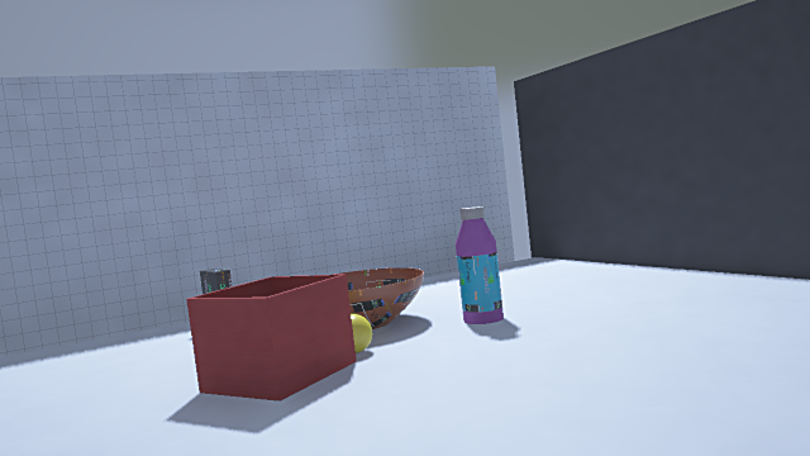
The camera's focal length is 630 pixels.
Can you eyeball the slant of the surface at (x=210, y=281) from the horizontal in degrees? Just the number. 89
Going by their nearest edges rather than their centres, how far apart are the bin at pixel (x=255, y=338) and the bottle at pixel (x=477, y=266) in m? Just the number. 0.174
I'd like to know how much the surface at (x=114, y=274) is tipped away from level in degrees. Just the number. 90
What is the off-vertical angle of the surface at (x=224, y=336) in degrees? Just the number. 0
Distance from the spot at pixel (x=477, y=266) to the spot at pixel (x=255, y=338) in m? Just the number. 0.301
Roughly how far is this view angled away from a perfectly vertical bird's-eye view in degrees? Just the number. 86
